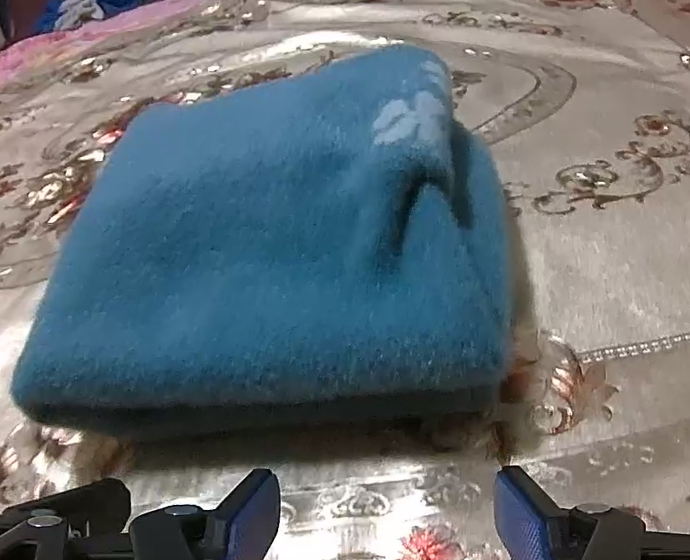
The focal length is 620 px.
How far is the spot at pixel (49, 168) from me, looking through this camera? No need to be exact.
About 22 inches
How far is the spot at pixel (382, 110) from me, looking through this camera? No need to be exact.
About 12 inches
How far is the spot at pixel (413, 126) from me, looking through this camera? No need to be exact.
About 11 inches
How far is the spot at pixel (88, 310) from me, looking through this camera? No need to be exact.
About 10 inches
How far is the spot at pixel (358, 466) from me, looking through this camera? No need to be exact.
About 9 inches
